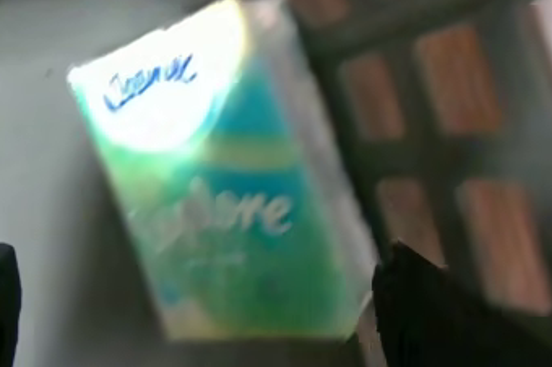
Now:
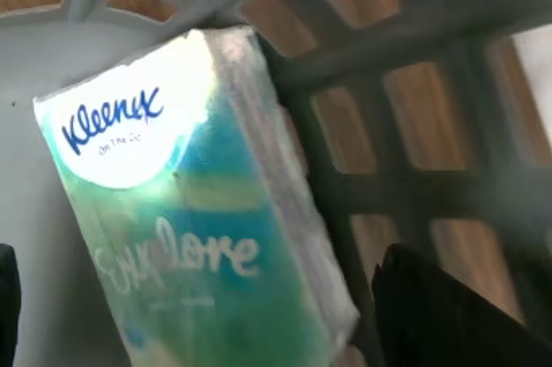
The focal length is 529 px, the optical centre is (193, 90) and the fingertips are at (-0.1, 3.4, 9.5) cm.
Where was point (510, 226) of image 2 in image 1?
[537, 188]
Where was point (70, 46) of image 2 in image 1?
[104, 16]
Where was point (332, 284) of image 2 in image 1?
[357, 244]
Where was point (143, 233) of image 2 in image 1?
[178, 193]
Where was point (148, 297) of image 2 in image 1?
[182, 255]
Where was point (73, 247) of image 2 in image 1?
[106, 212]
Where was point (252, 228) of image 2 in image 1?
[284, 187]
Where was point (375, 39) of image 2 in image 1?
[404, 6]
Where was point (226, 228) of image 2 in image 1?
[259, 187]
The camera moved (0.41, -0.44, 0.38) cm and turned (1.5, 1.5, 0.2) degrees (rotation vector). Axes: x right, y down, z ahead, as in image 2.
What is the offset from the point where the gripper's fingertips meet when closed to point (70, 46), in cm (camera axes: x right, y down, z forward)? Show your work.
Same point in image 1: (104, 16)
Lens distortion: small
Without the rotation = (104, 16) rotated by (-1.5, -1.5, -0.2) degrees = (90, 30)
Parallax in x = 90 − 70 = 20 px
Pixels from centre = 90 − 193 = -103 px
Depth = (focal length × move right − pixels from centre × move ahead) / parallax = (529 × 0.41 − (-103) × 0.38) / 20 = (216.89 − (-39.14)) / 20 = 256.03 / 20 = 12.8 cm
Right of the camera = (x − centre x) × depth / focal length = (70 − 193) × 12.8 / 529 = -3.0 cm
Down from the camera = (y − centre y) × depth / focal length = (46 − 90) × 12.8 / 529 = -1.1 cm
Offset = (right, down, depth) − fingertips = (-3.0, -1.1, 12.8) − (-0.1, 3.4, 9.5) = (-2.9, -4.5, 3.3) cm
Between the fingers? no
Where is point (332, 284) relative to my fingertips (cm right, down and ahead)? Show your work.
Same point in image 1: (357, 244)
Lens distortion: small
Without the rotation = (357, 244) rotated by (-1.5, -1.5, -0.2) degrees = (344, 257)
Parallax in y = 257 − 284 = -27 px
Pixels from centre = 257 − 90 = 167 px
Depth = (focal length × move down − pixels from centre × move ahead) / parallax = (529 × (-0.44) − 167 × 0.38) / (-27) = (-232.76 − 63.46) / (-27) = -296.22 / (-27) = 11.0 cm
Right of the camera = (x − centre x) × depth / focal length = (332 − 193) × 11.0 / 529 = 2.9 cm
Down from the camera = (y − centre y) × depth / focal length = (284 − 90) × 11.0 / 529 = 4.0 cm
Offset = (right, down, depth) − fingertips = (2.9, 4.0, 11.0) − (-0.1, 3.4, 9.5) = (3.0, 0.6, 1.5) cm
Between the fingers? maybe
